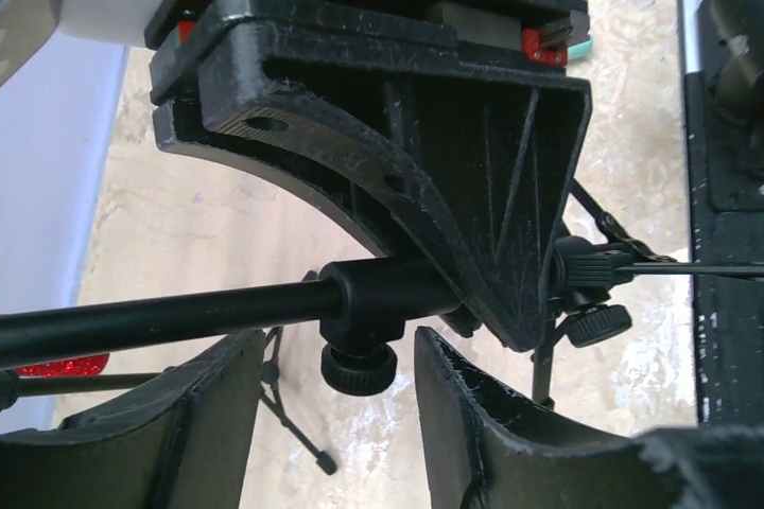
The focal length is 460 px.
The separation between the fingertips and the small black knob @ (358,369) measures 2.8 cm.
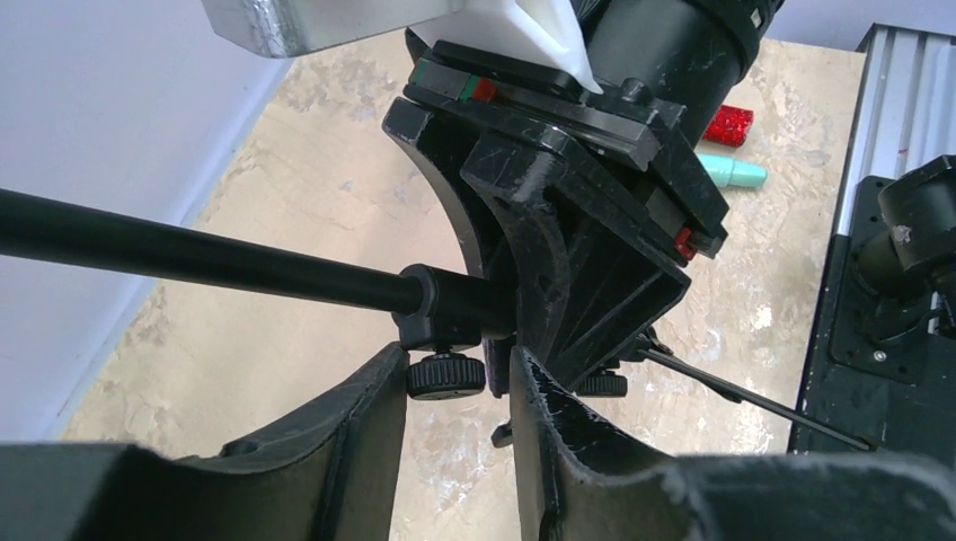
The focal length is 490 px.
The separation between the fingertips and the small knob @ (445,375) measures 2.2 cm.
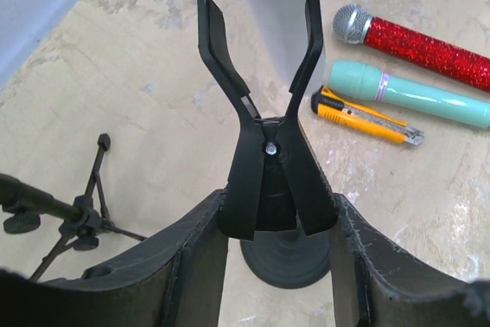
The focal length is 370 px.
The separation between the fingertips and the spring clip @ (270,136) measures 3.7 cm.
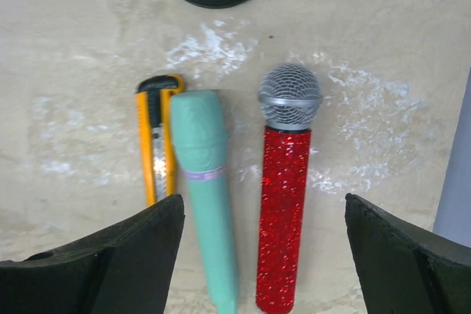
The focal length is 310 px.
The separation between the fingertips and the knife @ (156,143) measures 15.9 cm.
